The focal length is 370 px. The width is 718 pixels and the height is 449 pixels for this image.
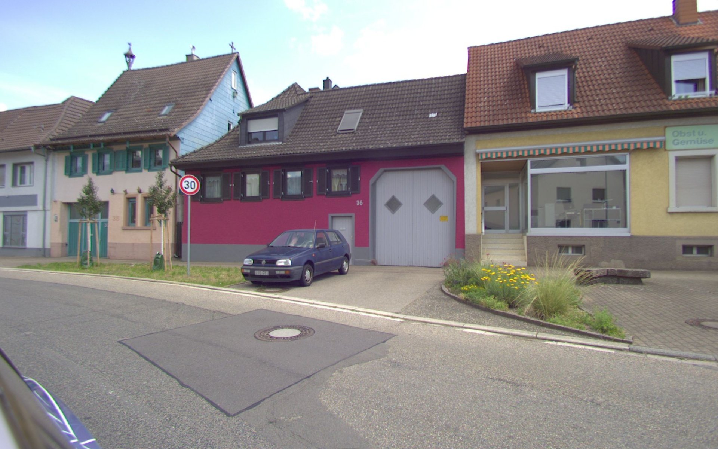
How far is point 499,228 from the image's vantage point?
55.1ft

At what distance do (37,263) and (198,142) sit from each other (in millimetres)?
9237

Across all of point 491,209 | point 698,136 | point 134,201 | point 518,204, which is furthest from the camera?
point 134,201

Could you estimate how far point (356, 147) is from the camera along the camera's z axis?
47.2 ft

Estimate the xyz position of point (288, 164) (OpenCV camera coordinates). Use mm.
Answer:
(-2688, -2381, 15418)

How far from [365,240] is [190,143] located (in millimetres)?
10753

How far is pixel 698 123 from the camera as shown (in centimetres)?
1120

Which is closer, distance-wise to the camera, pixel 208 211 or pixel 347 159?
pixel 347 159

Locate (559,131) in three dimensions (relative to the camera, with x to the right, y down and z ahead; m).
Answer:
(6.90, -3.00, 12.49)

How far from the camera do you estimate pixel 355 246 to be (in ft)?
48.2

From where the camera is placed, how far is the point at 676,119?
11.4 m

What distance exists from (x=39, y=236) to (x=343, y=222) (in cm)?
1815

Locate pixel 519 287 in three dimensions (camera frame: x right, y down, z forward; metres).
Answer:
(2.89, 1.08, 6.49)

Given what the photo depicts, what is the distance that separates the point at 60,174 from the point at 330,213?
16.4 meters

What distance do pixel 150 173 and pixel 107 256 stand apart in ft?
16.6

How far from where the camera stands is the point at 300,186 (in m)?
15.8

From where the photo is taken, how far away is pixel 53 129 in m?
22.6

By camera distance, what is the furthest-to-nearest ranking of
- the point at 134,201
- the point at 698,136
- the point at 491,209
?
the point at 134,201
the point at 491,209
the point at 698,136

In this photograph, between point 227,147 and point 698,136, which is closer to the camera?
point 698,136

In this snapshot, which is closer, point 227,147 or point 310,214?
point 310,214

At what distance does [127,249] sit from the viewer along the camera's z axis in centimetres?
1866

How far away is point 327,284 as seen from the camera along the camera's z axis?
9754 millimetres

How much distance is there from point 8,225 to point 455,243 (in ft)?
82.3
